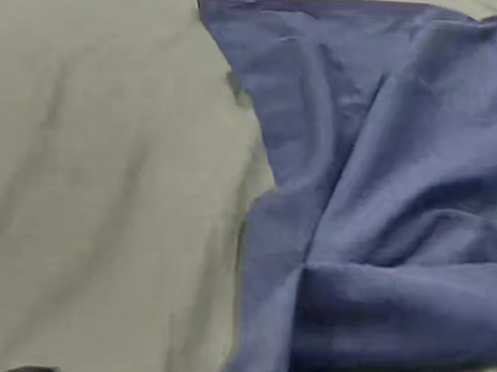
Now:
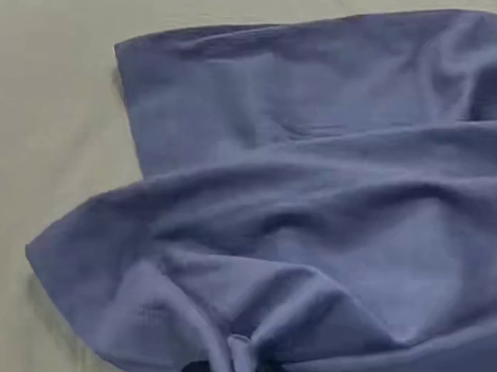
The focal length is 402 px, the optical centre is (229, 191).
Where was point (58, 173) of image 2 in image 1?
[166, 47]
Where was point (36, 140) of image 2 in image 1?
[144, 34]
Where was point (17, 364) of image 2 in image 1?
[148, 117]
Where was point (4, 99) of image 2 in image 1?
[108, 17]
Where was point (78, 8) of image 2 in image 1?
out of view
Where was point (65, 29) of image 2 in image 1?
out of view
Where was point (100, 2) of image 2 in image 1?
out of view
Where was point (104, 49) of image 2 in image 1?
out of view
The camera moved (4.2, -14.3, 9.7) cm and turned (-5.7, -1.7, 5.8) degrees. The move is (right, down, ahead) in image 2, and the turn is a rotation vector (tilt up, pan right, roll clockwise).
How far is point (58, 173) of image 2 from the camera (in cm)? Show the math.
In image 1: (166, 47)
Lens distortion: too large to triangulate
Depth by eye ≈ 22.5 cm
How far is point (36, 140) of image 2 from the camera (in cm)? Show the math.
In image 1: (144, 34)
Lens distortion: too large to triangulate
Depth by eye ≈ 24.9 cm
